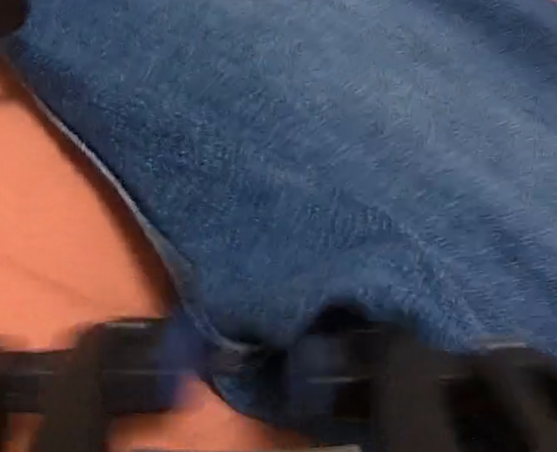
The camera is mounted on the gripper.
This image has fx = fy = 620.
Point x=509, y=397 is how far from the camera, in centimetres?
7.6 cm

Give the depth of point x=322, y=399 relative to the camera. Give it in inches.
3.7 in

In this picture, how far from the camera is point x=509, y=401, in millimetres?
75 mm

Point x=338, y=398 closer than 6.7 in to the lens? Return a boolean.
true

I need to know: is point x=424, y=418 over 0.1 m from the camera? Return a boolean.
false

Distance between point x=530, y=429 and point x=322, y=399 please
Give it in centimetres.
3.6 cm

